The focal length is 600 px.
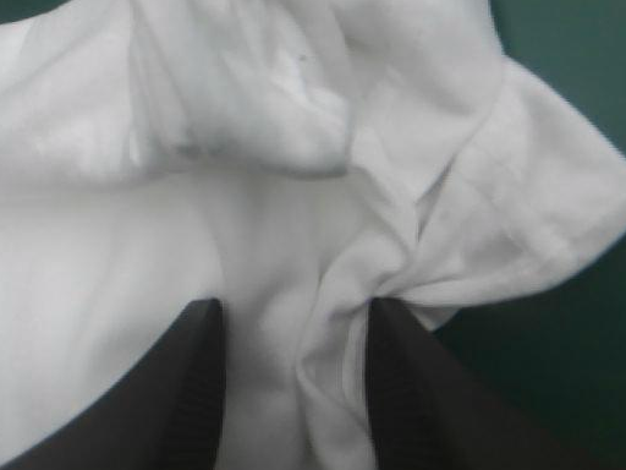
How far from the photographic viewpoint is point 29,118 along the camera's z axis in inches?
4.94

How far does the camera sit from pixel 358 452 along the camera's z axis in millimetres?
120

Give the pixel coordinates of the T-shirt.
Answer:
(80, 227)

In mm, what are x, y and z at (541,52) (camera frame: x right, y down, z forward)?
(40, -32, 107)

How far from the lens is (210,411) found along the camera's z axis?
0.352 feet

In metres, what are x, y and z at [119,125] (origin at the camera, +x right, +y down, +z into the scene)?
(-0.041, -0.023, 0.125)

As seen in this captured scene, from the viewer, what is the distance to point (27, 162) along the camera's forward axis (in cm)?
12.7

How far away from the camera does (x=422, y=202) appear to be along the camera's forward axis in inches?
4.44

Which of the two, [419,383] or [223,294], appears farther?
[223,294]

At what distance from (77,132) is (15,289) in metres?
0.040

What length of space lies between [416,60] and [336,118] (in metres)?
0.018

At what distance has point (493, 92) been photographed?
0.355 feet

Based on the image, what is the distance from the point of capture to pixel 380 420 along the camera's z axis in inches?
4.39

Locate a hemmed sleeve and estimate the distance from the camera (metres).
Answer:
[555,207], 0.104 metres

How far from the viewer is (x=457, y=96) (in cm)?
10.9

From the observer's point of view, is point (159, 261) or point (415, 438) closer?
point (415, 438)
